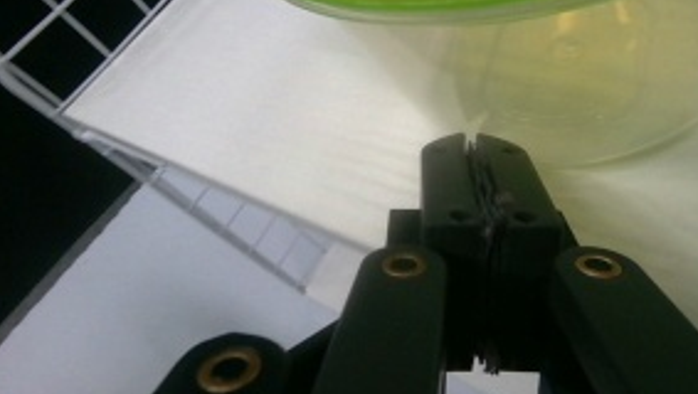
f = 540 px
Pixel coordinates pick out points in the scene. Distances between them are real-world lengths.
Operator: What is the direct line distance between point column 373, row 173 and point column 23, row 304? Roughly is fine. Don't use digits.
Robot: One thousand three hundred three millimetres.
Operator: At what distance from the camera does point column 60, row 380 appear? Roughly is fine. Don't use digits.
Robot: Four hundred thirty-one millimetres.
Operator: Point column 289, row 67 and point column 60, row 380: distance? Roughly is fine. Don't use digits.
Robot: Three hundred fifty-nine millimetres.
Operator: I need the depth offset of point column 218, row 328 relative to point column 373, row 173, please. Roughly is fine. Don't use digits.
Robot: Two hundred fifty millimetres.
Operator: How far is point column 18, row 281 from where the picture was taken? Roughly is fine. Don't use digits.
Robot: One thousand one hundred eighty millimetres.
Operator: closer to camera: point column 289, row 67 or point column 23, row 304?
Robot: Point column 289, row 67.
Operator: What's the depth of point column 632, row 311 in this frame? Roughly is fine. Don't use digits.
Robot: Fifty-eight millimetres.
